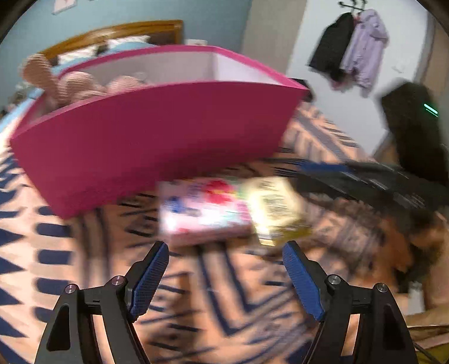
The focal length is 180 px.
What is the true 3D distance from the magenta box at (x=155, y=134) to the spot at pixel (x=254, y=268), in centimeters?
13.5 cm
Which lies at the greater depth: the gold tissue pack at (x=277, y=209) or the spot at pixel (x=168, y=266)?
the gold tissue pack at (x=277, y=209)
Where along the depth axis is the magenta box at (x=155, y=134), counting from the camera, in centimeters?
13.4 cm
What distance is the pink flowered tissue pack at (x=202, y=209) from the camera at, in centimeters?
14.1 cm
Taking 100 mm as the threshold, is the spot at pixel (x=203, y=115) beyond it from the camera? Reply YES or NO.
YES
